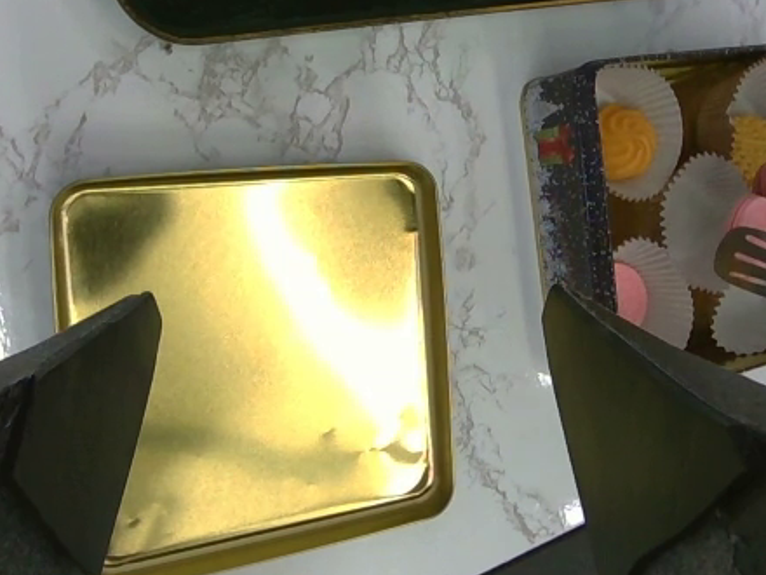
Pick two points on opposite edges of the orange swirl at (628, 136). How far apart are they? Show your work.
Physical size ≈ 3.8 cm
Endpoints: (624, 106), (634, 177)
Size in the image = √((634 − 624)² + (177 − 106)²) = 72 px
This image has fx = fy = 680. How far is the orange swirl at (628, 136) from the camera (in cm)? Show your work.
Distance from the camera = focal length × physical size ÷ size in the image = 680 × 3.8 ÷ 72 = 35.9 cm
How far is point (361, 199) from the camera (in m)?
0.328
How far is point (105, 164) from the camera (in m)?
0.289
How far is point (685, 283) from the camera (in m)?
0.363
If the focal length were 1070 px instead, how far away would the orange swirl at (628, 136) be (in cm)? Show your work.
Distance from the camera = focal length × physical size ÷ size in the image = 1070 × 3.8 ÷ 72 = 56.5 cm
